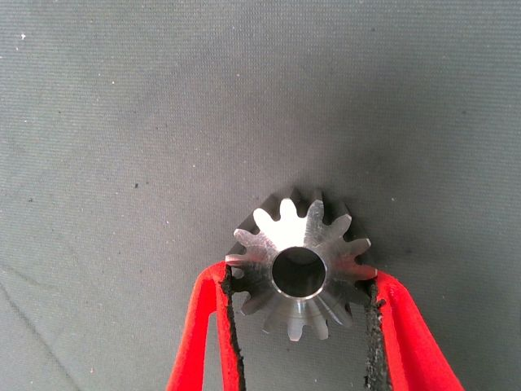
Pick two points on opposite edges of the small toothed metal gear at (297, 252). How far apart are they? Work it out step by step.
Actual size ≈ 4.1 cm
Endpoints: (281, 201), (325, 338)
Apparent size = √((325 − 281)² + (338 − 201)²) = 144 px
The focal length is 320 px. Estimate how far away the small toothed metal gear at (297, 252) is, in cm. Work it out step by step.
Depth = focal length × actual size ÷ apparent size = 320 × 4.1 ÷ 144 = 9.1 cm
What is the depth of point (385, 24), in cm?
9.3
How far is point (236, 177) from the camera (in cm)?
11.1
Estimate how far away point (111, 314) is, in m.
0.132
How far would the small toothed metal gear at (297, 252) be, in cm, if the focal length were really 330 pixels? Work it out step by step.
Depth = focal length × actual size ÷ apparent size = 330 × 4.1 ÷ 144 = 9.4 cm
